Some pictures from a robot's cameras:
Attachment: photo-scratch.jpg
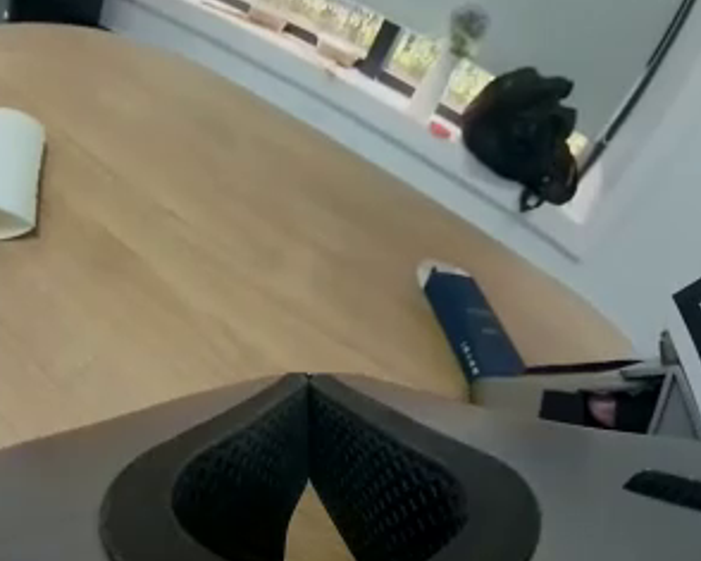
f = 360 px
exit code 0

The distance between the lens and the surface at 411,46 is 1.193 meters.
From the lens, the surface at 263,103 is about 0.418 meters away.
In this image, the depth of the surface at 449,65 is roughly 1.018 meters.
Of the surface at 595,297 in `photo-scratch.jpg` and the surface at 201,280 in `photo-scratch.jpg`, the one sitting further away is the surface at 595,297 in `photo-scratch.jpg`.
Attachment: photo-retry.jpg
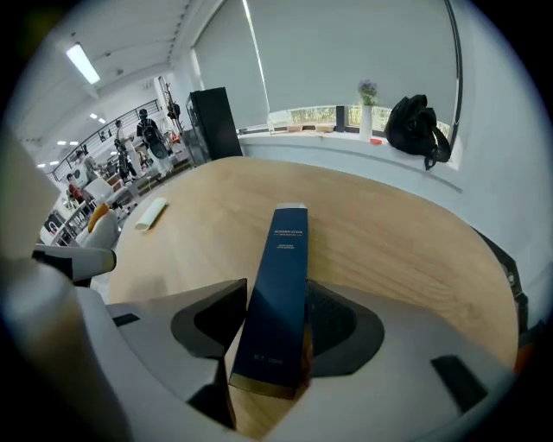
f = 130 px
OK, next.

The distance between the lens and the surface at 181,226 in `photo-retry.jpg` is 0.205 meters.
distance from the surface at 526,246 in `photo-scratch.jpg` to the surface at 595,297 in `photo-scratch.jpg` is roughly 0.334 meters
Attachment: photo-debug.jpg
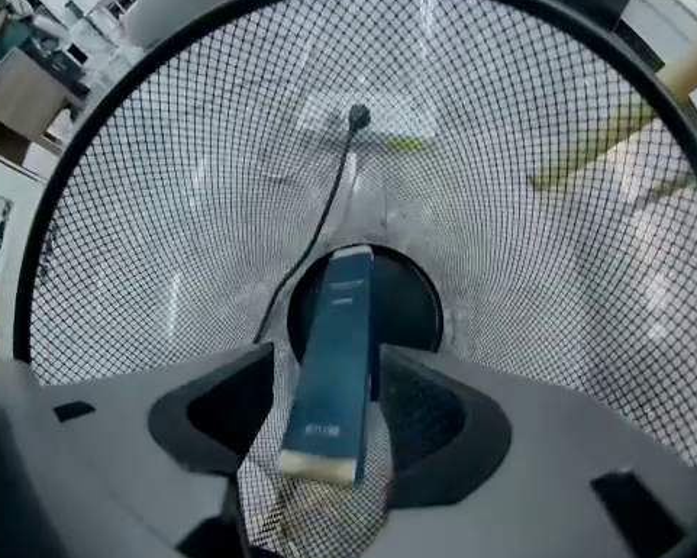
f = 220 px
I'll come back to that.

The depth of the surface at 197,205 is 0.330 meters.
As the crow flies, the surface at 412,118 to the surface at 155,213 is 0.517 meters.
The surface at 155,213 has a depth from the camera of 0.342 meters.
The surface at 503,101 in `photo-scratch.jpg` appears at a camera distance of 0.971 meters.
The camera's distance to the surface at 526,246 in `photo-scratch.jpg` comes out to 1.210 meters.
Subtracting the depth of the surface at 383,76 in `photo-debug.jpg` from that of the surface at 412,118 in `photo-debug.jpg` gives -0.047 meters.
